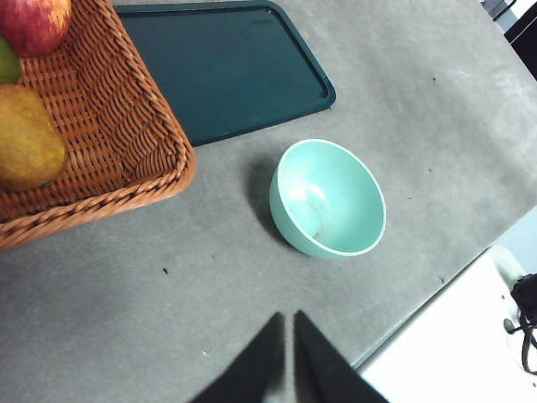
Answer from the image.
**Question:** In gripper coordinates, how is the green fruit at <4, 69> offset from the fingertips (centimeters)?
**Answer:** left by 19.8, up by 6.8, forward by 20.3

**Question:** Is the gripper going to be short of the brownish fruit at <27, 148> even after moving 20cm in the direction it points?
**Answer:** No

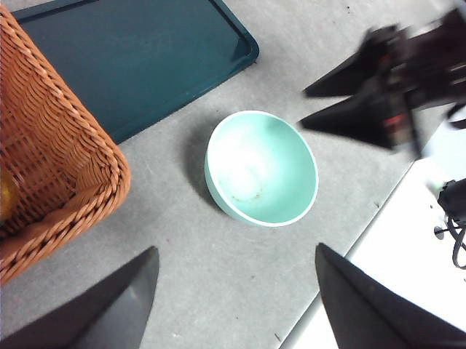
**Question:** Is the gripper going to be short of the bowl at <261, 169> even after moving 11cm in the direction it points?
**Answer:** Yes

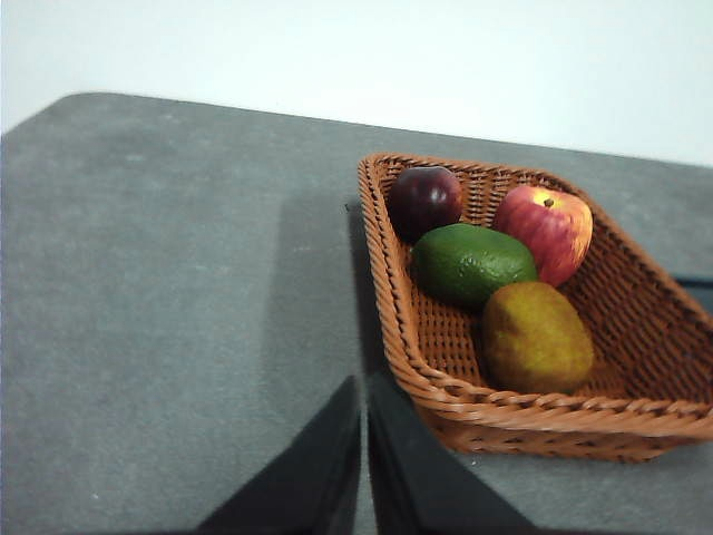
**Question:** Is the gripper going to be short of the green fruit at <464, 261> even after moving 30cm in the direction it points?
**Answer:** No

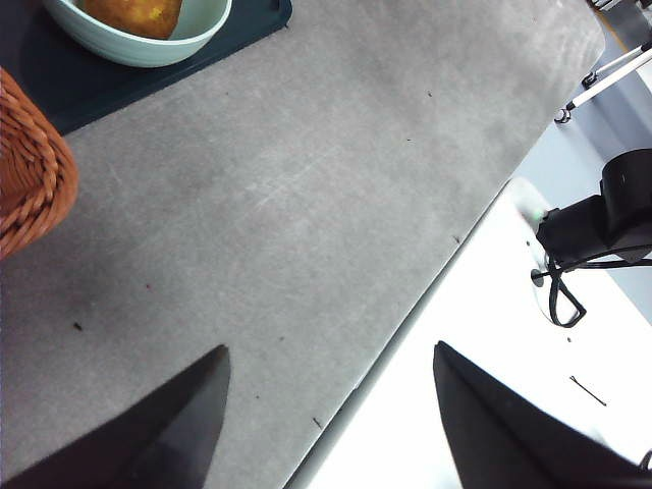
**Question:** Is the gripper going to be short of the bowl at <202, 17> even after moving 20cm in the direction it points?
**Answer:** Yes

